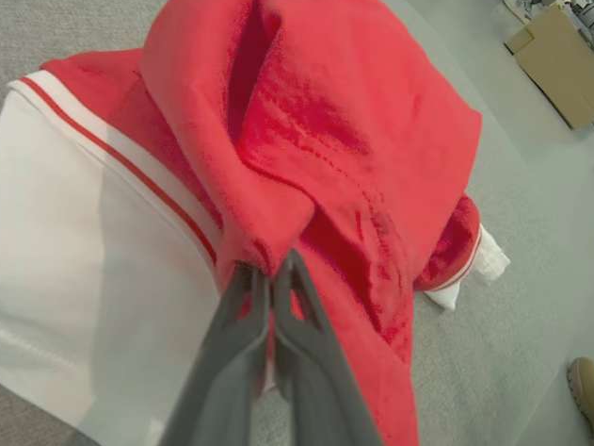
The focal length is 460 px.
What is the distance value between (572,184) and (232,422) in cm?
269.0

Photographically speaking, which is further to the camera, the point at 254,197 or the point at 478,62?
the point at 478,62

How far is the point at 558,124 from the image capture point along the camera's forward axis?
2693 mm

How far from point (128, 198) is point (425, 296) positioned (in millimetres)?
208

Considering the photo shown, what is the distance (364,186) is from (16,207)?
0.119m

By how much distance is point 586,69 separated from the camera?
2.594 meters

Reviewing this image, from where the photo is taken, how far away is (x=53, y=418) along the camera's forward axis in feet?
0.466

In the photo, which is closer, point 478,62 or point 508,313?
point 508,313

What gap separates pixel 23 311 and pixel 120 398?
46 mm

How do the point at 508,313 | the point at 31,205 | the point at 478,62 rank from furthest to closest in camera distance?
the point at 478,62
the point at 508,313
the point at 31,205

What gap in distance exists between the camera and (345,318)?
11.8 centimetres

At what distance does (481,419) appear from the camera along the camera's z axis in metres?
0.312

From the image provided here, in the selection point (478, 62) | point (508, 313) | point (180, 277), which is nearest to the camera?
point (180, 277)

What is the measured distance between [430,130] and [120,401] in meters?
0.149

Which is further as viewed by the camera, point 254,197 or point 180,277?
point 180,277

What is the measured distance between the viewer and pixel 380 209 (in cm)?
12.1

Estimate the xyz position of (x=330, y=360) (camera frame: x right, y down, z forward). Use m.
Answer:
(0.006, 0.022, 0.075)

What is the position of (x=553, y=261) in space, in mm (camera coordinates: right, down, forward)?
(269, 41, 502)

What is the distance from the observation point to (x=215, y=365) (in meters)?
0.071

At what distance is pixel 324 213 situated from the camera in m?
0.113

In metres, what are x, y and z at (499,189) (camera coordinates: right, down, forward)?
(0.207, -0.035, 0.490)

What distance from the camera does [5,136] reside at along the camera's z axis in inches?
6.23
